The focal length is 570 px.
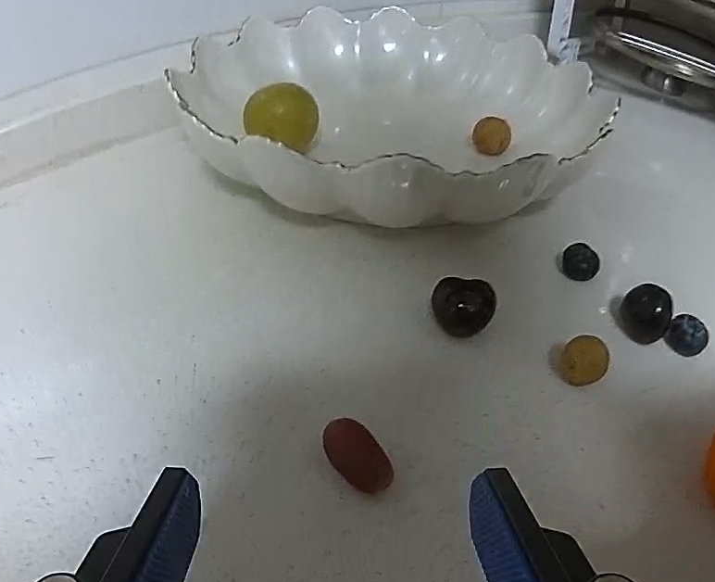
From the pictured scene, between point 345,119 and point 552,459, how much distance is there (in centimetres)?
29.6

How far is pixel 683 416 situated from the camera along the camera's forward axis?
0.749 ft

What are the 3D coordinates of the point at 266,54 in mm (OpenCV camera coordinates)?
(-69, -186, 416)

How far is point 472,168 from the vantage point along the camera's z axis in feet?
1.202

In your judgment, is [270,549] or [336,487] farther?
[336,487]

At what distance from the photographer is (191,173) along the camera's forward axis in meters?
0.370

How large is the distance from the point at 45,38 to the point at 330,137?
0.223 metres

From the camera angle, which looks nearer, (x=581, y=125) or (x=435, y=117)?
(x=581, y=125)

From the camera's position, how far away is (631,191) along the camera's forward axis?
1.233ft

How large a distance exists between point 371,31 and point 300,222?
0.222 m

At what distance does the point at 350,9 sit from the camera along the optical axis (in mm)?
473

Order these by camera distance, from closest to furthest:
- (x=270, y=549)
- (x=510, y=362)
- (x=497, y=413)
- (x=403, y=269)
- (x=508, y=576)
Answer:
(x=508, y=576) → (x=270, y=549) → (x=497, y=413) → (x=510, y=362) → (x=403, y=269)

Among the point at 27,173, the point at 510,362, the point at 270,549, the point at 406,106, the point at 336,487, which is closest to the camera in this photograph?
the point at 270,549

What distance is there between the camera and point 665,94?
551 millimetres

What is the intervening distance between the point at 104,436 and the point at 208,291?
0.095 m

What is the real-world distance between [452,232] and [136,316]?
7.06 inches

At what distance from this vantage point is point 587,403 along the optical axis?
23.4 centimetres

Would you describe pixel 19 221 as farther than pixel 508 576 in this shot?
Yes

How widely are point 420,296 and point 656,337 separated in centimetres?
12.3

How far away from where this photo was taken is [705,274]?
0.309m

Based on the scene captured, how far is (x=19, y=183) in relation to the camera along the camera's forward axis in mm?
369

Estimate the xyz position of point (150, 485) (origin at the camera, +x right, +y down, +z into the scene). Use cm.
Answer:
(-7.9, 7.3, 19.9)

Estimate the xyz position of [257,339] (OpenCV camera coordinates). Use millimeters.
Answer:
(-46, 22, 258)
